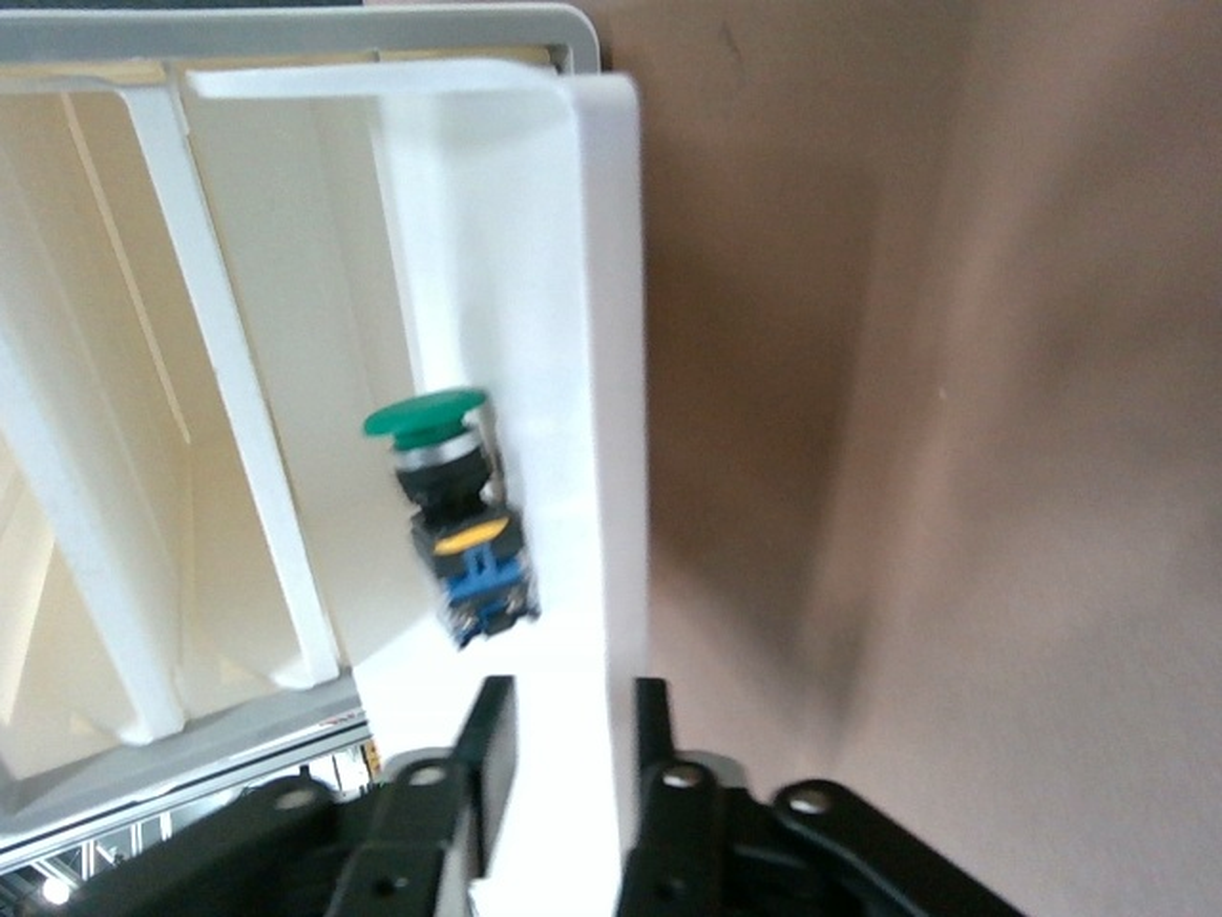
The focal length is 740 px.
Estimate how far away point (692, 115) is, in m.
0.241
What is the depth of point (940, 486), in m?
0.185
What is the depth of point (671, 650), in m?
0.357
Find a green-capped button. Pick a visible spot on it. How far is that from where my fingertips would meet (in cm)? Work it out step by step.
Where the fingertips would meet: pixel (570, 746), depth ≈ 16.4 cm
Green-capped button: pixel (430, 419), depth ≈ 23.6 cm
Ahead = object depth - fingertip depth = 23.6 - 16.4 = 7.2 cm
Right of the fingertips ≈ -4.9 cm
Down from the fingertips ≈ -7.7 cm
Straight-line distance = sqrt(ahead^2 + right^2 + down^2) = sqrt(7.2^2 + (-4.9)^2 + (-7.7)^2) = 11.6 cm
